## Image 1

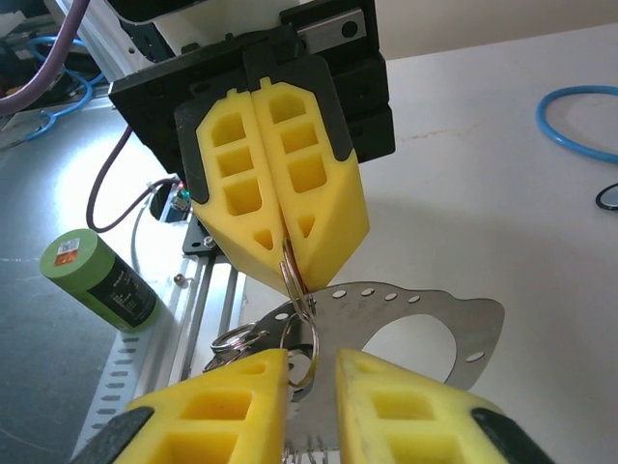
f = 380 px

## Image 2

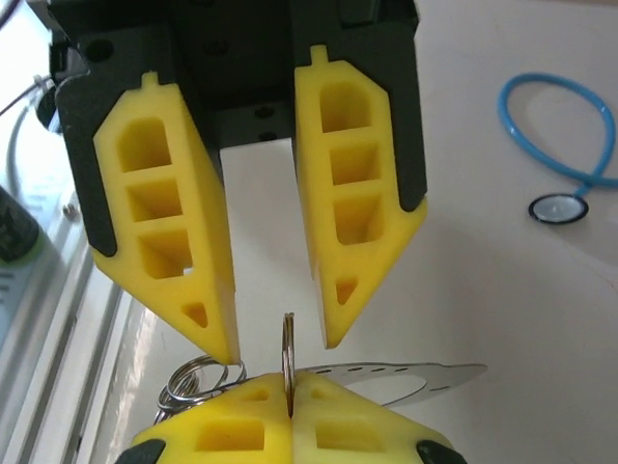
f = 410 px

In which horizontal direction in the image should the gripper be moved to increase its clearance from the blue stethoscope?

left

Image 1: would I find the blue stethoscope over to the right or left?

right

